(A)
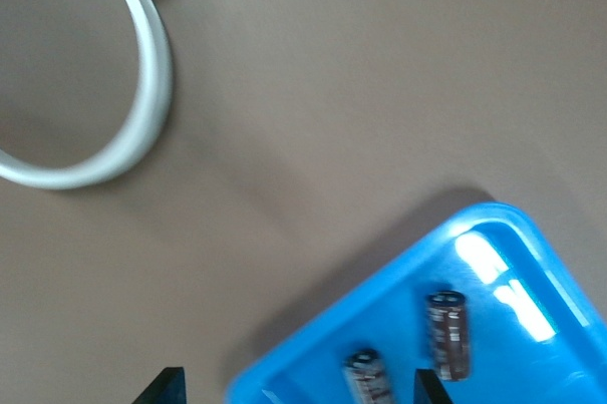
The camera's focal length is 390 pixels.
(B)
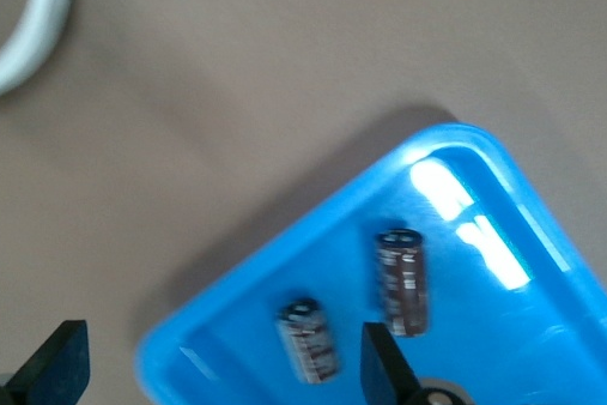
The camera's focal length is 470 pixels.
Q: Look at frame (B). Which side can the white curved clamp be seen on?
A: left
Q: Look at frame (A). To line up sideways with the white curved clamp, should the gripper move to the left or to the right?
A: left
